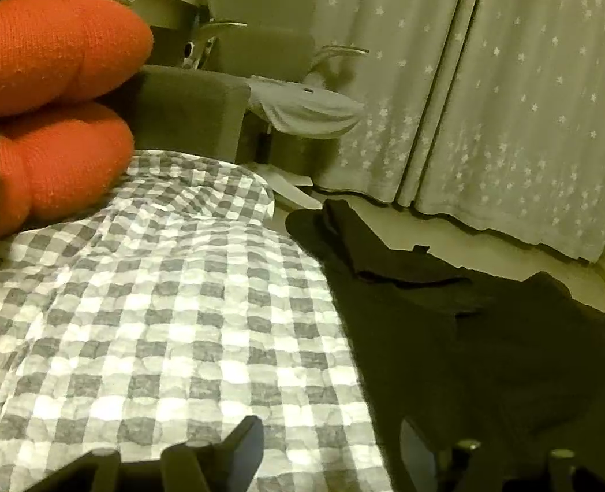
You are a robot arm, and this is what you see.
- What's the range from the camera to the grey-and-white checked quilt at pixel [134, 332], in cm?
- Approx. 25.4 cm
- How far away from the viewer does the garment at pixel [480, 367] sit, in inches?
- Approx. 11.6 in
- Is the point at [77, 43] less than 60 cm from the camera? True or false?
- True
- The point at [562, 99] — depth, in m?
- Approx. 1.685 m
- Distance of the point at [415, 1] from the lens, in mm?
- Approx. 1611 mm
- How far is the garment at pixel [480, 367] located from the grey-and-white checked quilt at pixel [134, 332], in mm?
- Approx. 245 mm
